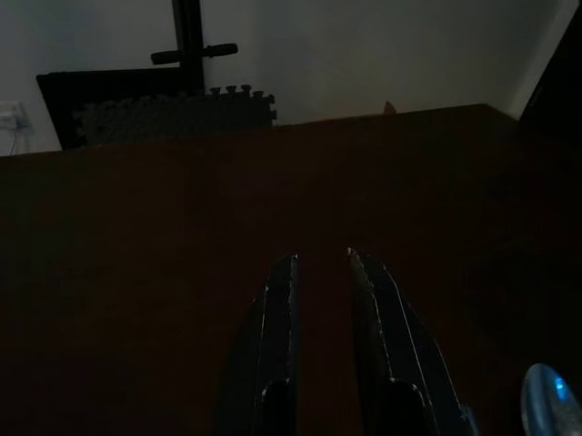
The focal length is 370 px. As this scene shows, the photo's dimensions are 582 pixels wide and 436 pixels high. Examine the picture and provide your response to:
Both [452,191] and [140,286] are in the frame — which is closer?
[140,286]

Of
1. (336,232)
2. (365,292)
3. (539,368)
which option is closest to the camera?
(365,292)

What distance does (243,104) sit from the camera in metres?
1.045

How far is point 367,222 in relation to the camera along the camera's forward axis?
0.368 meters

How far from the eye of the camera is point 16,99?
100.5 cm

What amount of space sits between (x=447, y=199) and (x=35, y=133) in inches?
45.38

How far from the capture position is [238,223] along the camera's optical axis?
34.8 cm

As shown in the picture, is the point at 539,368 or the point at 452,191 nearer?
the point at 539,368

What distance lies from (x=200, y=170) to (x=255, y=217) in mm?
104

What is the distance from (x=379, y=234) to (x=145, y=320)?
8.51 inches

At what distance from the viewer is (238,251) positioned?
0.319 meters

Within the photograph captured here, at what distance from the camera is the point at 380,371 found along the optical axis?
0.067 meters

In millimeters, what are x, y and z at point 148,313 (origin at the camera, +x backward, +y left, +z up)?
(-265, 104, -70)

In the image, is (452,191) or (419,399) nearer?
(419,399)

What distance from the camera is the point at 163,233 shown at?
1.088 ft

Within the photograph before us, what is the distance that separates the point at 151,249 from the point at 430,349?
0.286 m

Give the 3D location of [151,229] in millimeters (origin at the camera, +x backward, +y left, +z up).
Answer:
(-335, 128, -12)

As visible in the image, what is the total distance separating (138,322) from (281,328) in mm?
220

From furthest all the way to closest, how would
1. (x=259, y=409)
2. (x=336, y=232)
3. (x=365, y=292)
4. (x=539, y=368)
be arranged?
(x=336, y=232), (x=539, y=368), (x=365, y=292), (x=259, y=409)

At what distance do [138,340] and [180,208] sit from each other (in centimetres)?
14.5

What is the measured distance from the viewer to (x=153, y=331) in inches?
10.00

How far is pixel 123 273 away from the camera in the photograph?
0.293 meters

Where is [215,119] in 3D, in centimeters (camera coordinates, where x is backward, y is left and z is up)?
(-102.6, 21.6, 26.9)
